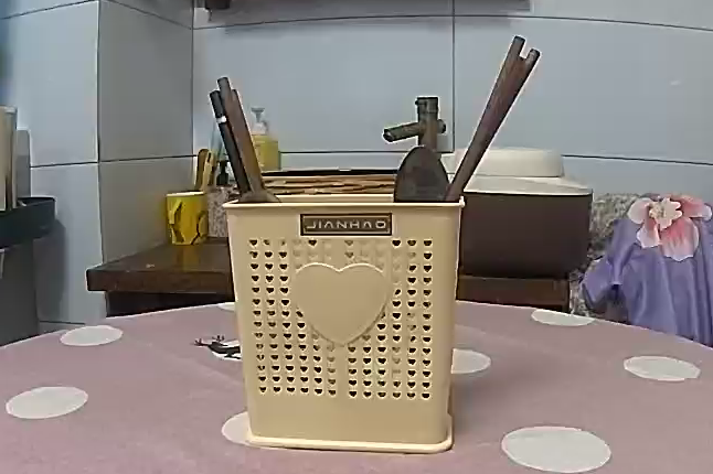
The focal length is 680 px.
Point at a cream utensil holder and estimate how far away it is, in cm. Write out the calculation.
Position in the image: (343, 283)
Edges: (334, 447), (344, 197)
Span in pixels = √((344 − 334)² + (447 − 197)²) = 250 px
Real span ≈ 15.6 cm
Distance = focal length × real span / span in pixels = 680 × 15.6 / 250 = 42.4 cm
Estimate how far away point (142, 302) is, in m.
1.111
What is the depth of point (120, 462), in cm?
39.0
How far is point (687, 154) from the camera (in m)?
1.335
